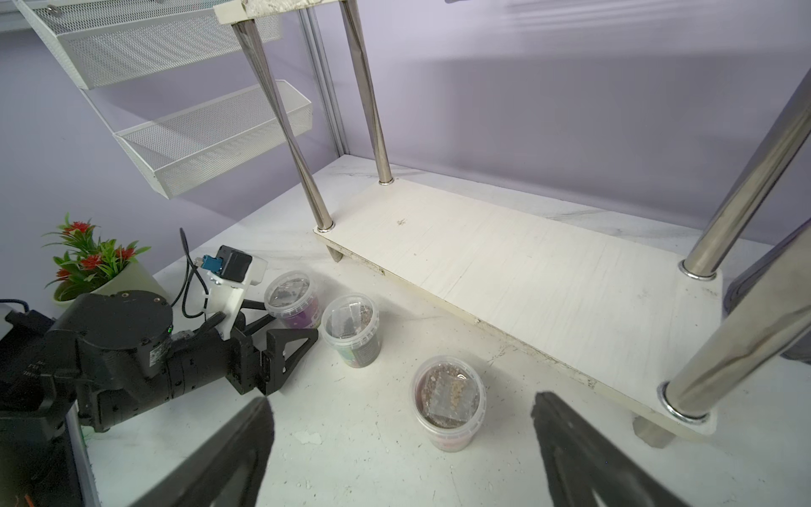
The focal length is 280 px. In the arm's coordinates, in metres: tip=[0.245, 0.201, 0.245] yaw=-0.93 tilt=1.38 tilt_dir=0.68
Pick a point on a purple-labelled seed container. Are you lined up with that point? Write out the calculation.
Purple-labelled seed container: pixel (291, 298)
Where the gripper would land if it went straight down: below the picture
Offset right in the picture ~ -0.180 m
Offset up in the picture ~ 0.223 m
Picture right, in the arm's axes = (cos(yaw), sin(yaw)) = (cos(-0.93), sin(-0.93)) = (0.598, -0.802)
Picture up, in the arm's axes = (-sin(yaw), cos(yaw)) = (0.802, 0.598)
Move = offset right * picture right + offset up * picture up = -0.180 * (0.598, -0.802) + 0.223 * (0.802, 0.598) = (0.071, 0.278) m
Goal = tip + move = (0.245, 0.201) + (0.071, 0.278) = (0.316, 0.479) m
Distance to move = sqrt(0.071**2 + 0.278**2) = 0.287 m
Lined up (within 0.02 m)? 0.287 >= 0.02, so no
